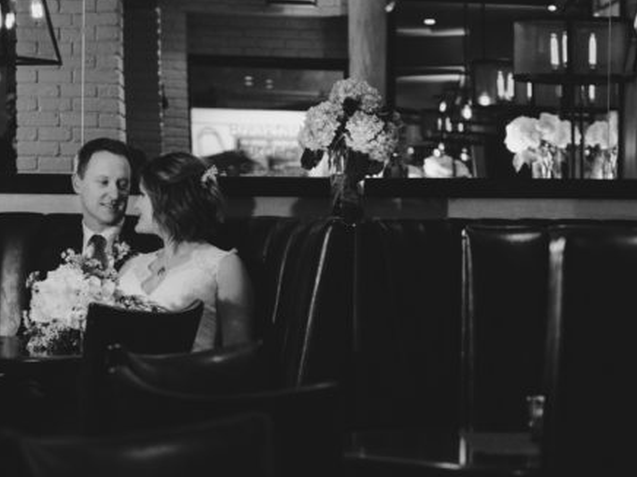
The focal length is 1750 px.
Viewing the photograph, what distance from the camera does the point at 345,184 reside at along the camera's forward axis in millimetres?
6274

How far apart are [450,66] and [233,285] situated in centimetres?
384

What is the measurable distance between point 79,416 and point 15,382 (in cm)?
103

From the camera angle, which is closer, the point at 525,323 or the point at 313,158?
the point at 525,323

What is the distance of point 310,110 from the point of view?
20.8ft

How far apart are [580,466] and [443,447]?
782mm

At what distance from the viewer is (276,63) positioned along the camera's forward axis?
372 inches

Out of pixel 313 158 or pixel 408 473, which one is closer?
pixel 408 473

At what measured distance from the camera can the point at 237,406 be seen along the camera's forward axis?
118 inches

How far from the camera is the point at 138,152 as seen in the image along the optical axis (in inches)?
242

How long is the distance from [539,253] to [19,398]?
2053 millimetres

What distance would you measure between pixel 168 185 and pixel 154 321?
40.8 inches

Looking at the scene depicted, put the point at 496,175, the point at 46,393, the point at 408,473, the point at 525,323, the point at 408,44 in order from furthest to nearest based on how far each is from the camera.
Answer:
the point at 408,44 > the point at 496,175 > the point at 46,393 > the point at 525,323 > the point at 408,473

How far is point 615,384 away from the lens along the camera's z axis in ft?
9.12

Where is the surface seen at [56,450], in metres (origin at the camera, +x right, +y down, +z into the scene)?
(-0.33, 0.27, 2.19)

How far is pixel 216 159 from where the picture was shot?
9307mm

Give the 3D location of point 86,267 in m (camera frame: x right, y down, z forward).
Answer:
(-0.71, 0.09, 5.35)

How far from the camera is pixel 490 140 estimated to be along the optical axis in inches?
294

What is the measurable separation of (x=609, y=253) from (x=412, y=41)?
19.9 feet

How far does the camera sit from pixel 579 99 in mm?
7550

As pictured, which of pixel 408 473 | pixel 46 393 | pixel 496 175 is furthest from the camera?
pixel 496 175

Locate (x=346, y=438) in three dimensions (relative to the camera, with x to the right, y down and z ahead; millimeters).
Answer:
(61, 432, 3756)

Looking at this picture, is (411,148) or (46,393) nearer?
(46,393)
